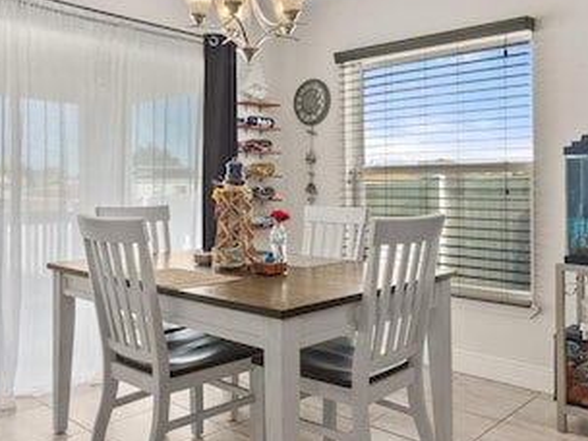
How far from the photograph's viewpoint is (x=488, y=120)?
11.0 feet

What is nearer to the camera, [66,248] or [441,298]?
[441,298]

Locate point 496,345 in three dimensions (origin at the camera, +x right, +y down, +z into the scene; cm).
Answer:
(116, 71, 340)

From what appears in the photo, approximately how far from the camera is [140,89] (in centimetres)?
356

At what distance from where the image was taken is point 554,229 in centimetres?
315

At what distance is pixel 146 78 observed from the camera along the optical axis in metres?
3.59

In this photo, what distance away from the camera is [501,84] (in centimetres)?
329

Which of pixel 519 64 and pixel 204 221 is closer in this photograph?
pixel 519 64

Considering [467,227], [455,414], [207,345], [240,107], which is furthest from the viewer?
[240,107]

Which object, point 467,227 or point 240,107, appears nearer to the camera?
point 467,227

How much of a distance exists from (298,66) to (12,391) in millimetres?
2777

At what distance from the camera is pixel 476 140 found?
3.42 m

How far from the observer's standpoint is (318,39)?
4.18m

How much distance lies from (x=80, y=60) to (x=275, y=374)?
2345 millimetres

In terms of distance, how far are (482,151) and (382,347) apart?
1800 millimetres

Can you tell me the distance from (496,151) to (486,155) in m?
0.06

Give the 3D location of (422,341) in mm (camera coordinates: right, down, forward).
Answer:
(476, 443, 2199)

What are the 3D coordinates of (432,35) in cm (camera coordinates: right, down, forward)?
(83, -111, 348)

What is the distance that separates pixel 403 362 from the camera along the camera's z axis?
2160 millimetres

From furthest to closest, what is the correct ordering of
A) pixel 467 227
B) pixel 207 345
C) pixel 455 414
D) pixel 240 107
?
1. pixel 240 107
2. pixel 467 227
3. pixel 455 414
4. pixel 207 345

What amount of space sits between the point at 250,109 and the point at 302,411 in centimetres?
218

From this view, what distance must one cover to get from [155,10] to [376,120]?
1572mm

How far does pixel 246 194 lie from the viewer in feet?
7.99
